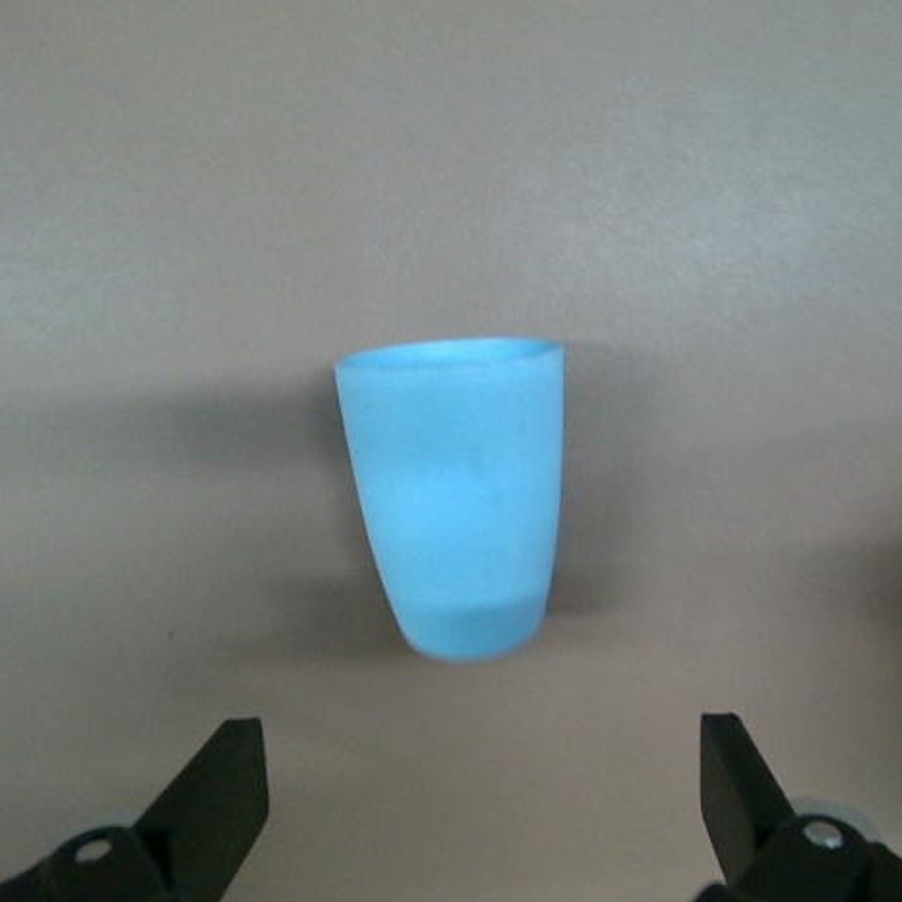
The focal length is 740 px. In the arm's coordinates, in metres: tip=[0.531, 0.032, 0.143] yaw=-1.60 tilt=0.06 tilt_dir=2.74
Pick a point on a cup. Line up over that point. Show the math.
Cup: pixel (454, 422)
Spot straight below the gripper: (505, 584)
Gap right in the picture: about -0.015 m
Gap up in the picture: about 0.059 m
Picture right, in the arm's axes = (cos(yaw), sin(yaw)) = (cos(-1.60), sin(-1.60)) = (-0.029, -1.000)
Picture up, in the arm's axes = (-sin(yaw), cos(yaw)) = (1.000, -0.029)
Move = gap right * picture right + gap up * picture up = -0.015 * (-0.029, -1.000) + 0.059 * (1.000, -0.029) = (0.059, 0.013) m
New position = tip + move = (0.531, 0.032) + (0.059, 0.013) = (0.590, 0.045) m
Length of the move = sqrt(0.059^2 + 0.013^2) = 0.060 m
Already lined up (within 0.02 m)? 0.060 >= 0.02, so no
